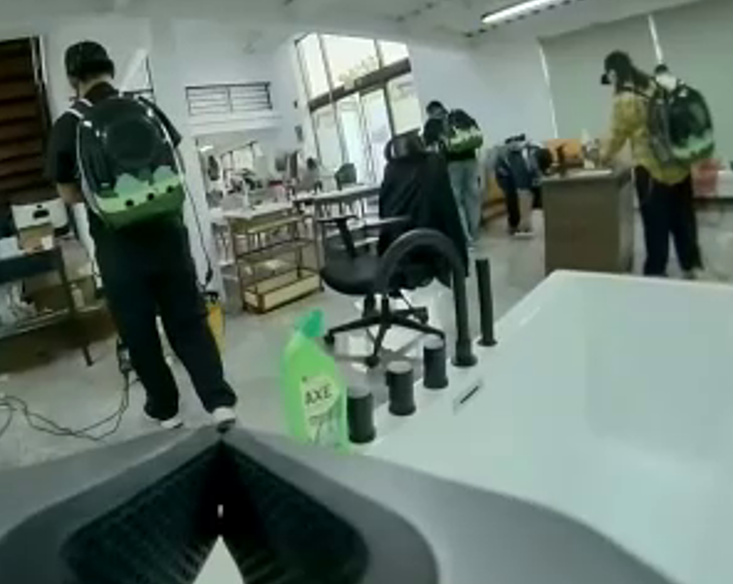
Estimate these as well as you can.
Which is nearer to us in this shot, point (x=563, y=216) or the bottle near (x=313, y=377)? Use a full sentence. Of point (x=563, y=216) and the bottle near (x=313, y=377), the lower depth value goes to the bottle near (x=313, y=377).
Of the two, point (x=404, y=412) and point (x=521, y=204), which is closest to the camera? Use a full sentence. Of point (x=404, y=412) and point (x=521, y=204), the shallower in depth is point (x=404, y=412).
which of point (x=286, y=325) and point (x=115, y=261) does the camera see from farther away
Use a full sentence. When point (x=286, y=325) and point (x=115, y=261) are compared by camera distance, the farther is point (x=286, y=325).
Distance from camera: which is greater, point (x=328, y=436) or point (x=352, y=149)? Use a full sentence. Looking at point (x=328, y=436) and point (x=352, y=149), the one further back is point (x=352, y=149).
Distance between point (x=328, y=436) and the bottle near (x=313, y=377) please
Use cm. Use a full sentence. The Euclidean distance from point (x=328, y=436) to the bottle near (x=313, y=377) measures 10 centimeters.
